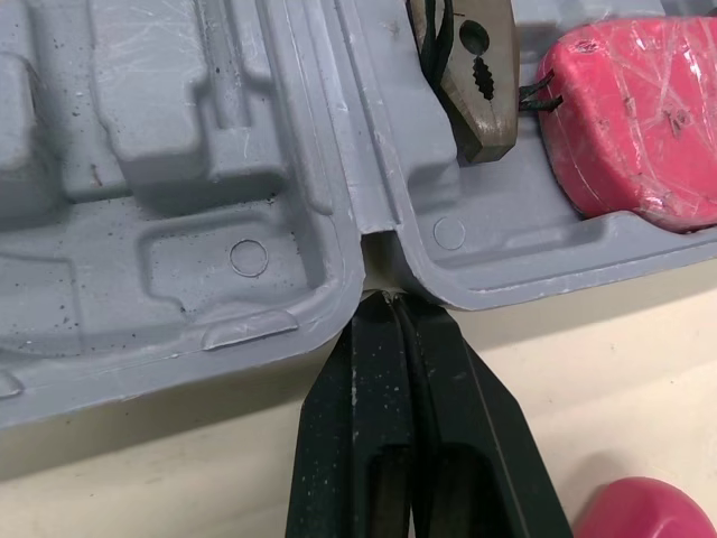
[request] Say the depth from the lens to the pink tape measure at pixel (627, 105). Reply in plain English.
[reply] The camera is 4.1 in from the pink tape measure at pixel (627, 105).
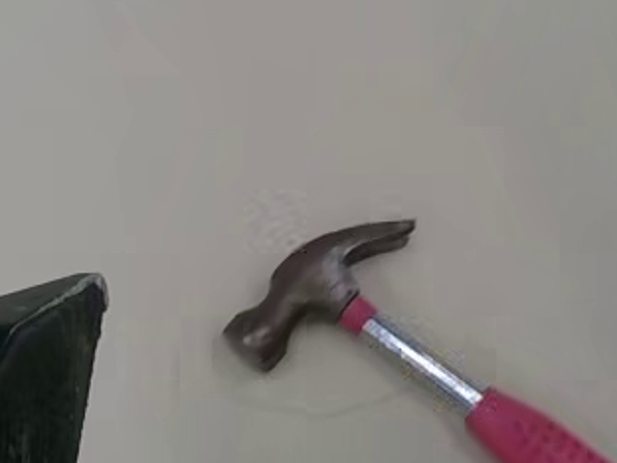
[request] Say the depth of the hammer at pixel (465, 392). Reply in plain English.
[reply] The camera is 9.6 in from the hammer at pixel (465, 392).
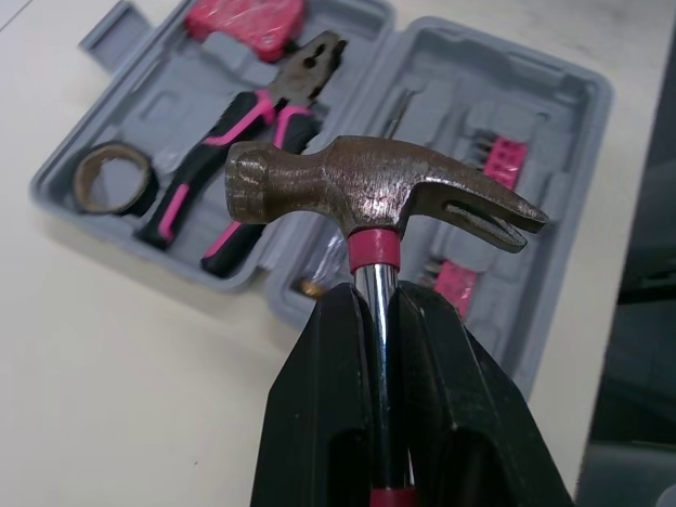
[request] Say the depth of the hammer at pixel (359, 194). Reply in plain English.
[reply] The camera is 4.0 in from the hammer at pixel (359, 194).
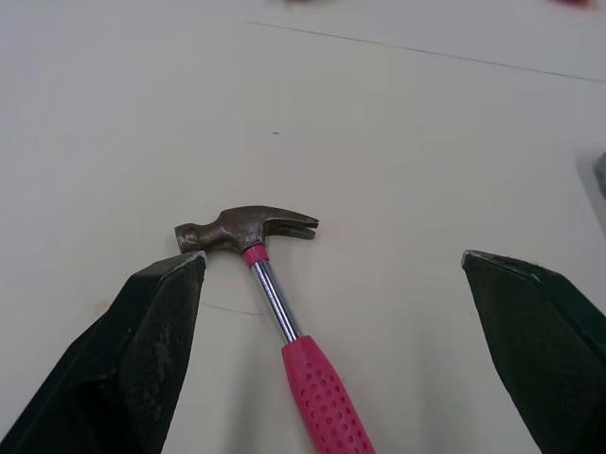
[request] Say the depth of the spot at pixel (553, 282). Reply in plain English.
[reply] The camera is 2.8 in from the spot at pixel (553, 282).
